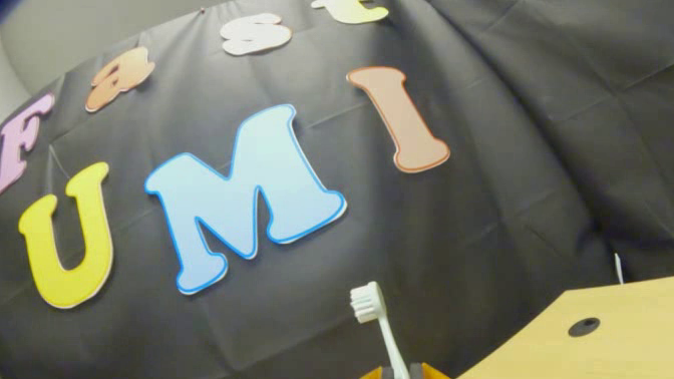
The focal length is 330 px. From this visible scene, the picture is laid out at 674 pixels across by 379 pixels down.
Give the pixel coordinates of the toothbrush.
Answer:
(383, 335)

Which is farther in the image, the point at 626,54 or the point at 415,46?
the point at 415,46

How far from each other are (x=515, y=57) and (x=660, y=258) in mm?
820

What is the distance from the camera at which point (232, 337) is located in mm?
513

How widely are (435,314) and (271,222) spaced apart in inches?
15.65

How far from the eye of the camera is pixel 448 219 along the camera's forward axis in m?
0.692

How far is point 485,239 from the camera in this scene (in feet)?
2.243

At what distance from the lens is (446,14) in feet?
3.438

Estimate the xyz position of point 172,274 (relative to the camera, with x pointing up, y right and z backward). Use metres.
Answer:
(-0.170, -0.332, -0.551)

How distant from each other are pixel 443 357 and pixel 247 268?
445 millimetres

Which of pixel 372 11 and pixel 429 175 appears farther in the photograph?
pixel 372 11

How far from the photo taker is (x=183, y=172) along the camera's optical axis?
645 millimetres

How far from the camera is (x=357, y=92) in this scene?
0.822 m

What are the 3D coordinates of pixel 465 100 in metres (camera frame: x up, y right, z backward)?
(0.315, 0.370, -0.877)

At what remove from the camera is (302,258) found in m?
0.603

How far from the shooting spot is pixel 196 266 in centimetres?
56.6

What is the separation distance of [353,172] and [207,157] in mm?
331
